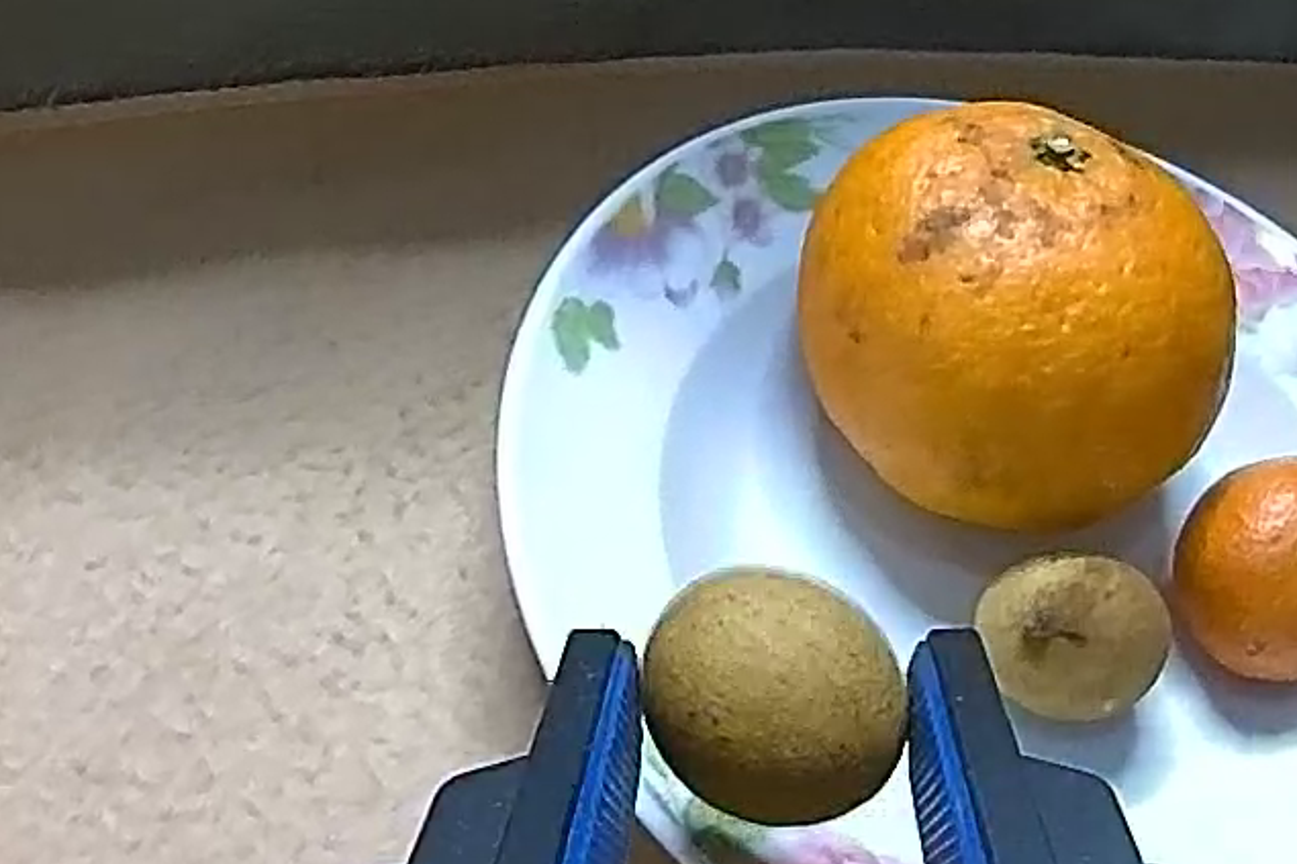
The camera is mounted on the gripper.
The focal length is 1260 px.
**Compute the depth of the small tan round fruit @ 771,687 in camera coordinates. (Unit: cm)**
Roughly 11.1cm from the viewpoint.

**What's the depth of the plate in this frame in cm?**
Looks like 19.2cm.

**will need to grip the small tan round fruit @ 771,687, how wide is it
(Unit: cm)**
2.5cm, roughly.

